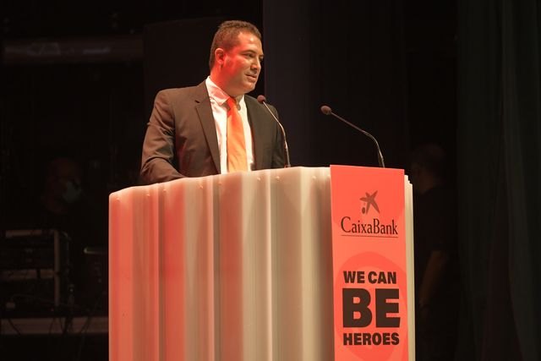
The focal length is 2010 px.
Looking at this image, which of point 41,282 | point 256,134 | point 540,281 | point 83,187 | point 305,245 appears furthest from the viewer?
point 83,187

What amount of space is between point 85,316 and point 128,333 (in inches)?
292

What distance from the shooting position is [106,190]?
16.2 m

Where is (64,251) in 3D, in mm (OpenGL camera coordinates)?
(-1345, -464, -13140)

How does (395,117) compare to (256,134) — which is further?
(395,117)

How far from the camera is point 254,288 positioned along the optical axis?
522cm

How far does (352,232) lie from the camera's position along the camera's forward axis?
5.23 metres

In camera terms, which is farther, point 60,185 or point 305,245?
point 60,185

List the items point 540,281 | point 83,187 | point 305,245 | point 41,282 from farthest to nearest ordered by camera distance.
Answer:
point 83,187, point 41,282, point 540,281, point 305,245

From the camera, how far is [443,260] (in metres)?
10.2

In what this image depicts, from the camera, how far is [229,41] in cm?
700

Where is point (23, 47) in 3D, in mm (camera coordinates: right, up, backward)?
(-2068, 1110, -16815)

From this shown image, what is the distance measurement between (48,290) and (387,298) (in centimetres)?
792

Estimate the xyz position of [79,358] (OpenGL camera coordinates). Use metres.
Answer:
(-1.24, -1.15, -13.07)

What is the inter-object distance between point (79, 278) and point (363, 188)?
26.8 ft

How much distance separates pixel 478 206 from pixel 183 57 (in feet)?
5.78

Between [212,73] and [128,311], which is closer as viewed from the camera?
[128,311]

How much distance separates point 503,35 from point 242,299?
15.5 feet

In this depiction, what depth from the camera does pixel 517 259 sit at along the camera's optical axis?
363 inches

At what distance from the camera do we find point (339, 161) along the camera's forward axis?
10492mm

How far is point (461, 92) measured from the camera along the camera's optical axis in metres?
10.0

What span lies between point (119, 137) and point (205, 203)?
1202 centimetres

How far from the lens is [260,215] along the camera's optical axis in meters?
5.25
